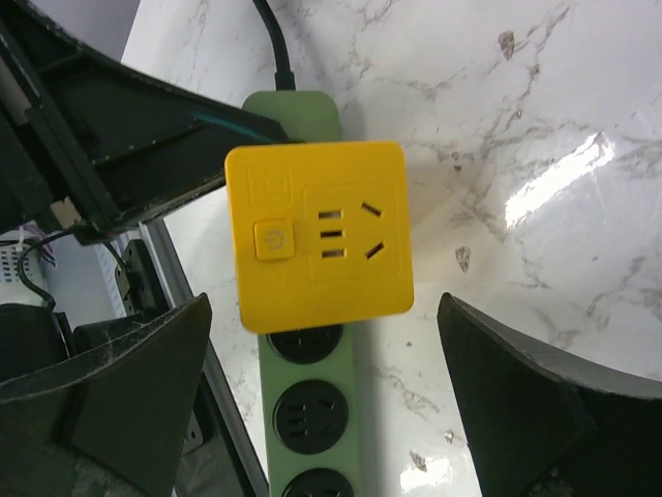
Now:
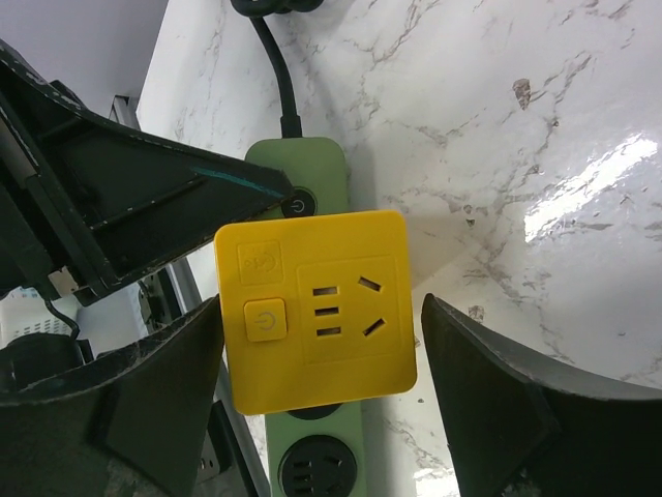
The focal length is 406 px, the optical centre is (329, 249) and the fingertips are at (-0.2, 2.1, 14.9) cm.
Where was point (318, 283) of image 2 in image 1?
[323, 207]
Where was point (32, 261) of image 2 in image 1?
[32, 192]
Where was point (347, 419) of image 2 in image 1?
[339, 364]
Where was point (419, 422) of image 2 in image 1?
[407, 365]
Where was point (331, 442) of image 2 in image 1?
[324, 386]
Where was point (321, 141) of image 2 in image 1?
[315, 94]
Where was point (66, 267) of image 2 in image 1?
[69, 198]
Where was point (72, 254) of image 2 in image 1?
[74, 187]
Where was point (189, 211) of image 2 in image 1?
[191, 153]
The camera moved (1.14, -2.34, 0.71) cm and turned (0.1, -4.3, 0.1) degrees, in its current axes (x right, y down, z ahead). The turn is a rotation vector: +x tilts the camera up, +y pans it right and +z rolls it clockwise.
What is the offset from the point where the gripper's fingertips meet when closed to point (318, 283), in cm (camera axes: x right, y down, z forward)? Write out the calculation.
Same point in image 1: (323, 207)
Lens distortion: small
Without the rotation = (323, 207) rotated by (-0.1, 4.3, -0.1) degrees = (353, 208)
Shift in y = 208 - 283 = -75 px
Pixels from centre = 208 - 249 = -41 px
Depth = (focal length * move down - pixels from centre * move ahead) / shift = (406 * (-2.34) - (-41) * 0.71) / (-75) = (-950.04 - (-29.11)) / (-75) = -920.93 / (-75) = 12.3 cm
Right of the camera = (x - centre x) * depth / focal length = (318 - 329) * 12.3 / 406 = -0.3 cm
Down from the camera = (y - centre y) * depth / focal length = (283 - 249) * 12.3 / 406 = 1.0 cm
Offset = (right, down, depth) - fingertips = (-0.3, 1.0, 12.3) - (-0.2, 2.1, 14.9) = (-0.1, -1.1, -2.6) cm
Would the fingertips close on that exact spot? no
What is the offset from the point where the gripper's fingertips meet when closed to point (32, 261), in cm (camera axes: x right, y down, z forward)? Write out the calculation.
Same point in image 1: (32, 192)
Lens distortion: small
Without the rotation = (32, 192) rotated by (-0.1, 4.3, -0.1) degrees = (76, 196)
Shift in y = 196 - 261 = -65 px
Pixels from centre = 196 - 249 = -53 px
Depth = (focal length * move down - pixels from centre * move ahead) / shift = (406 * (-2.34) - (-53) * 0.71) / (-65) = (-950.04 - (-37.63)) / (-65) = -912.41 / (-65) = 14.0 cm
Right of the camera ~ -10.4 cm
Down from the camera ~ 0.4 cm
Offset = (right, down, depth) - fingertips = (-10.4, 0.4, 14.0) - (-0.2, 2.1, 14.9) = (-10.2, -1.7, -0.9) cm
Would the fingertips close on that exact spot? no
